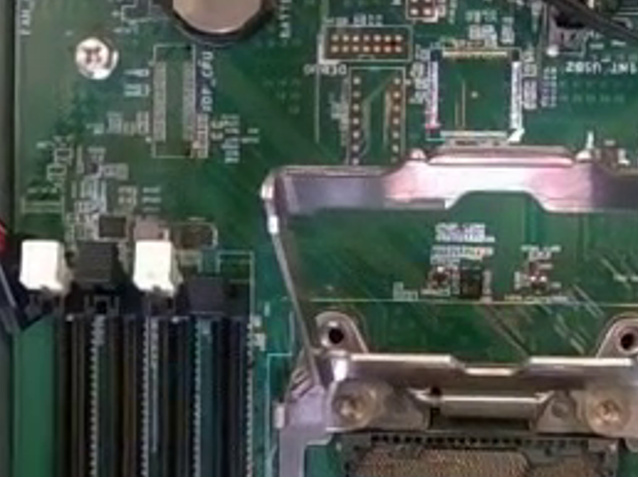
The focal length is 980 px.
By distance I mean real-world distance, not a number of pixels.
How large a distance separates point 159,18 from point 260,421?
8.0cm

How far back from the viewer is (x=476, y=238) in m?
0.184

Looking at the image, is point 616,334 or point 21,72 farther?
point 21,72

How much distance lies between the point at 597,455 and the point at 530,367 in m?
0.024

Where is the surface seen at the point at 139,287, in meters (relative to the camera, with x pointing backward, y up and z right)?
(-0.175, -0.009, -0.031)

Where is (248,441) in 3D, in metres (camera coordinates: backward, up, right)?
(-0.186, -0.039, -0.013)

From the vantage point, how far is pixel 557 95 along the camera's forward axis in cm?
18.3

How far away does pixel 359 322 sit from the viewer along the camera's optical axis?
18.6 centimetres

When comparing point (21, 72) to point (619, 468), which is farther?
point (21, 72)

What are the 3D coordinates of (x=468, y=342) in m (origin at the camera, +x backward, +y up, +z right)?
(-0.183, -0.020, 0.029)

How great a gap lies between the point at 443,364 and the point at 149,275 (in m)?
0.054

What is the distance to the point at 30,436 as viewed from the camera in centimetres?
19.3

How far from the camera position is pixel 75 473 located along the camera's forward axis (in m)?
0.187

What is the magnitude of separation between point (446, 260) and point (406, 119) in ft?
0.091

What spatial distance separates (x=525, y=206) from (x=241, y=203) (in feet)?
0.178

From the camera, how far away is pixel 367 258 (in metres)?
0.187

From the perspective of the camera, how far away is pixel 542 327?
0.594ft

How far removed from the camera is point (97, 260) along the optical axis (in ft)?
0.575

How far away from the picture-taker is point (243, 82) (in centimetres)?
19.2

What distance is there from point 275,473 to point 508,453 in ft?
0.147
